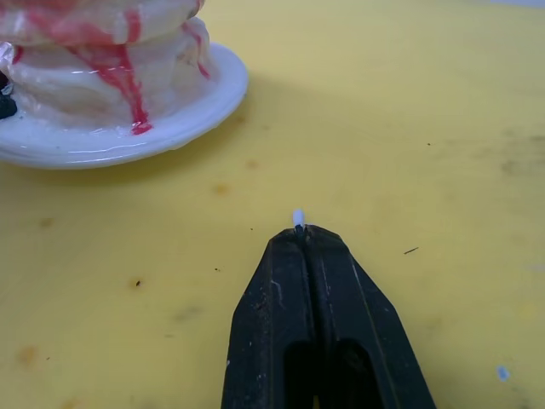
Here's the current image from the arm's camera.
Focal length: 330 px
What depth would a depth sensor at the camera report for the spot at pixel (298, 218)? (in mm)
112 mm
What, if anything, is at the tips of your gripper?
A tiny whitish piece of something
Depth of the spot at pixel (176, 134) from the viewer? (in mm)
128 mm
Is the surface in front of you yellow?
Yes, the surface is yellow.
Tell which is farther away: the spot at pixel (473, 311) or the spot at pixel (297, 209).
The spot at pixel (297, 209)
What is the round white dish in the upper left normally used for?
Serving food
